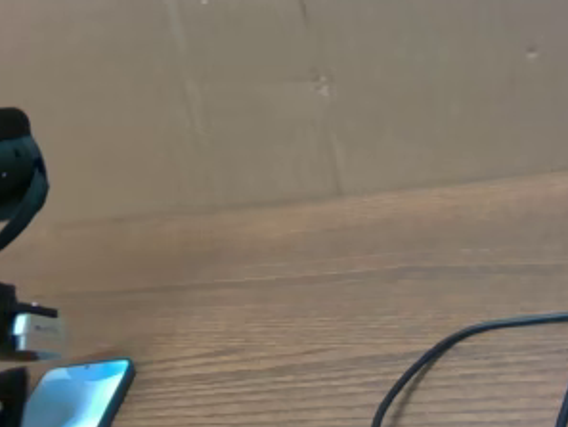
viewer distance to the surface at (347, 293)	490mm.
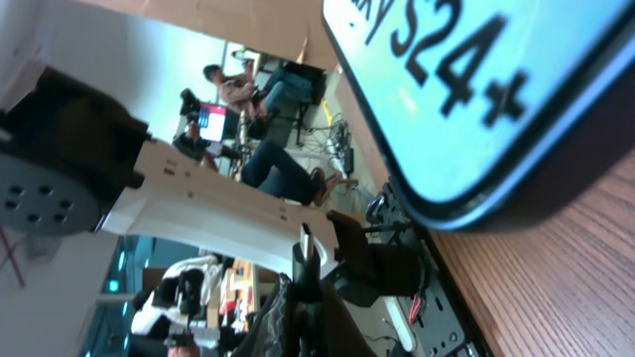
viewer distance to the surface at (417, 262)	386mm.
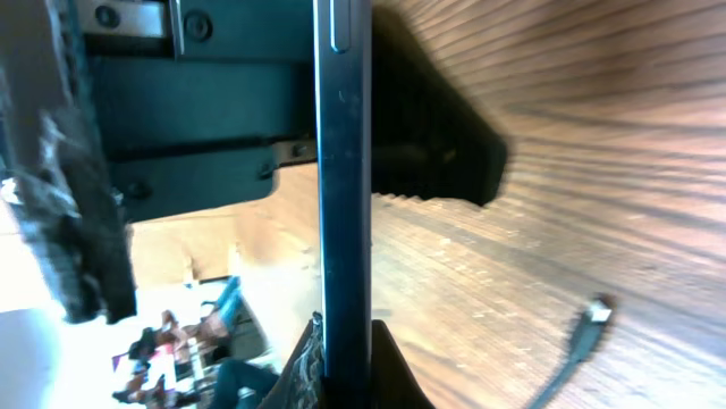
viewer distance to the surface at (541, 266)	181mm.
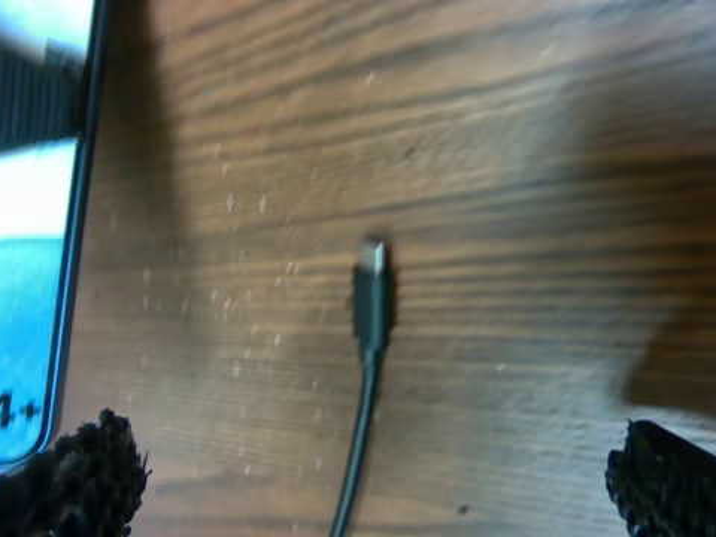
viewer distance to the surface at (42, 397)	124mm.
